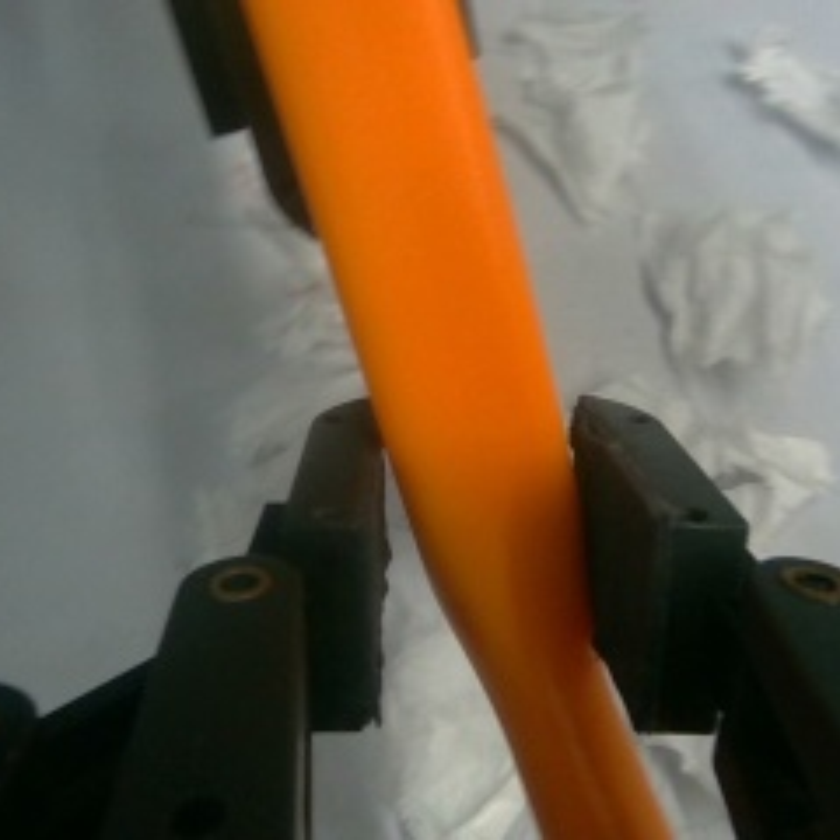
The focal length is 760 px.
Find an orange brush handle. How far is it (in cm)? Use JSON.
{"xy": [379, 106], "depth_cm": 7.8}
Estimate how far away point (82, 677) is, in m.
0.166
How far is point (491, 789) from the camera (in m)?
0.163
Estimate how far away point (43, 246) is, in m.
0.199
